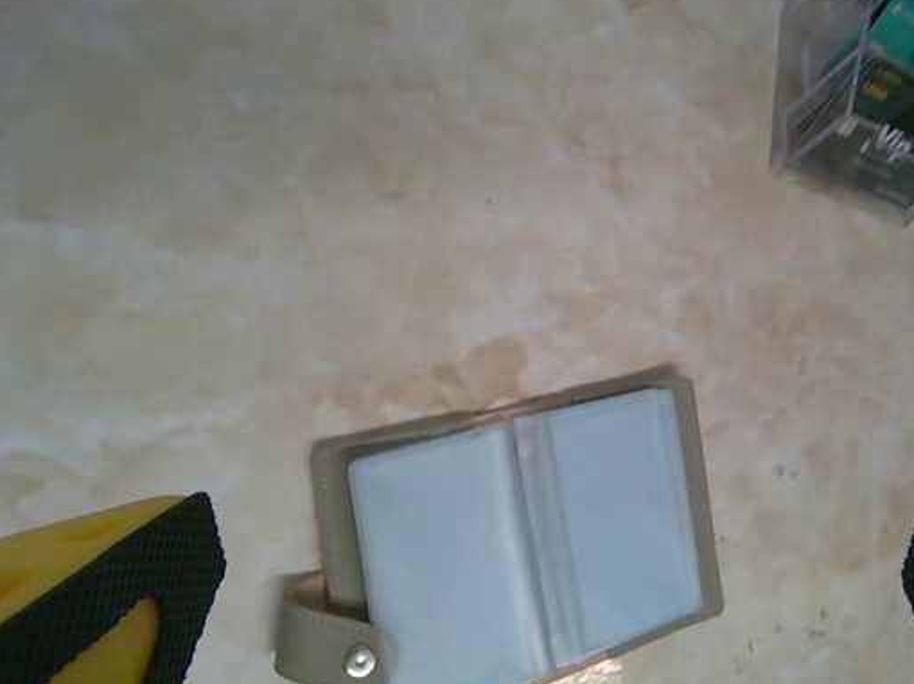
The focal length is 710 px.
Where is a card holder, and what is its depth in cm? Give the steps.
Position in the image: (521, 543)
Opposite edges: (285, 598), (709, 508)
Apparent span = √((709 - 285)² + (598 - 508)²) = 433 px
True span ≈ 17.0 cm
Depth = focal length · true span / apparent span = 710 · 17.0 / 433 = 27.9 cm
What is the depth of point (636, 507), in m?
0.286
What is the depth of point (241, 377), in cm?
23.2
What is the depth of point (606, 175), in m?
0.312
